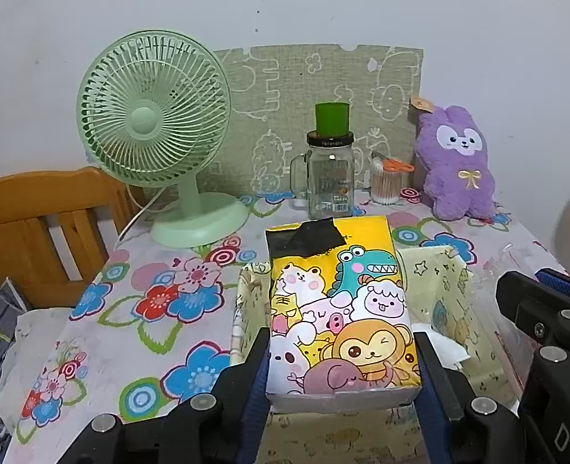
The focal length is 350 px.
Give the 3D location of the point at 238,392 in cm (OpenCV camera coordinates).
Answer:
(-1.3, 4.1, 8.3)

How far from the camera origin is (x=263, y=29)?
53.6 cm

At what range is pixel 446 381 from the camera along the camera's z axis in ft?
0.255

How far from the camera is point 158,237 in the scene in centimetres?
54.8

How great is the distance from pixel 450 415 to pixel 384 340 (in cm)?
3.7

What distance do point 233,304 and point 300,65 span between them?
1.397ft

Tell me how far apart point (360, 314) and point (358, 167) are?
1.925 feet

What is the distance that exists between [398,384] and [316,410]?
0.090ft

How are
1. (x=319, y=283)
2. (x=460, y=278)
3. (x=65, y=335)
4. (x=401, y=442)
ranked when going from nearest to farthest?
(x=319, y=283) → (x=401, y=442) → (x=460, y=278) → (x=65, y=335)

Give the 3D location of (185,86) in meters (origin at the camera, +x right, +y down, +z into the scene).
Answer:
(-0.126, -0.175, 0.382)

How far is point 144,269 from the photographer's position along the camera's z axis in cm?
48.3

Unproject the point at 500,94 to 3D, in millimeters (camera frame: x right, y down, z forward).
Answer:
(427, -291, 566)

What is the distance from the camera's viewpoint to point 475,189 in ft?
1.682

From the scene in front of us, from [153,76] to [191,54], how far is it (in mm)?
52

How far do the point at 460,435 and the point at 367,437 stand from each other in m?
0.137

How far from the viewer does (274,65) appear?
22.43 inches

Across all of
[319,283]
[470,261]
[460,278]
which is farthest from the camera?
[470,261]

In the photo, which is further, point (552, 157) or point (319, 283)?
point (552, 157)

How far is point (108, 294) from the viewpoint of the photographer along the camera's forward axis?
1.438 feet

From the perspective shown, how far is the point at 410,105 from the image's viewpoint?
594 mm

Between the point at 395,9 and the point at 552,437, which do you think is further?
the point at 395,9

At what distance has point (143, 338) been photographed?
359mm

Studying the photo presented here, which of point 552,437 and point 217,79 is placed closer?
point 552,437
